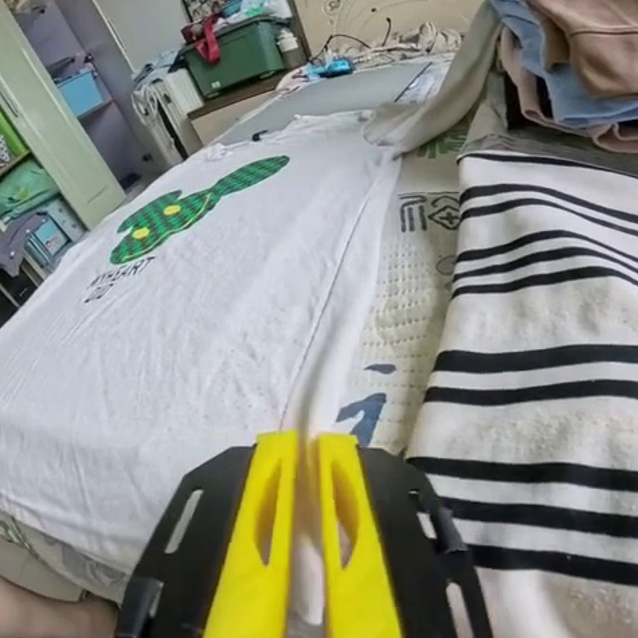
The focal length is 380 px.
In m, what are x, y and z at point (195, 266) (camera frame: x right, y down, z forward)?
(-0.113, -0.053, 0.349)

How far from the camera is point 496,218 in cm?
24.2

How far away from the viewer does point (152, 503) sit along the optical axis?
0.17 m

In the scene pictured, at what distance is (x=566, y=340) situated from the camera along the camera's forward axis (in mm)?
158

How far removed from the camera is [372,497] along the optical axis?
0.08 metres

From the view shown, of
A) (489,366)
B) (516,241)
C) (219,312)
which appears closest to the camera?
(489,366)

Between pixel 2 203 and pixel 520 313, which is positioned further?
pixel 2 203

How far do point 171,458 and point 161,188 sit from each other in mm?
648

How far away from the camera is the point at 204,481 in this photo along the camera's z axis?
88 mm

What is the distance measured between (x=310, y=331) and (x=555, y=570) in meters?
0.18

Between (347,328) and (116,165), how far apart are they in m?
3.15

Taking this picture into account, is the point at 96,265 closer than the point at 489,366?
No

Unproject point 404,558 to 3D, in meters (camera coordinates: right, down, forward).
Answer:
(0.019, 0.048, 0.065)

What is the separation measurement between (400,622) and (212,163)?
0.76m

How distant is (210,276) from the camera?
0.32m

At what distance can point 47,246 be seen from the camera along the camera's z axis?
6.811ft

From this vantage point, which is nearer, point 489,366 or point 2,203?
point 489,366

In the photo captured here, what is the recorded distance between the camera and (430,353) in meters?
0.21

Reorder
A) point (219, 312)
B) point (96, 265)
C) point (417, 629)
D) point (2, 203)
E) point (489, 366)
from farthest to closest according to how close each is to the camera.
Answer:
point (2, 203) > point (96, 265) > point (219, 312) > point (489, 366) > point (417, 629)

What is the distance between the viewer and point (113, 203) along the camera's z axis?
2431 millimetres

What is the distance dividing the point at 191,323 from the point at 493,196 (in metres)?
0.23

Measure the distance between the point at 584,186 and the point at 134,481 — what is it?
0.37m

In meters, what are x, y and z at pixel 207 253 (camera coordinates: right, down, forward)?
(-0.106, -0.067, 0.363)
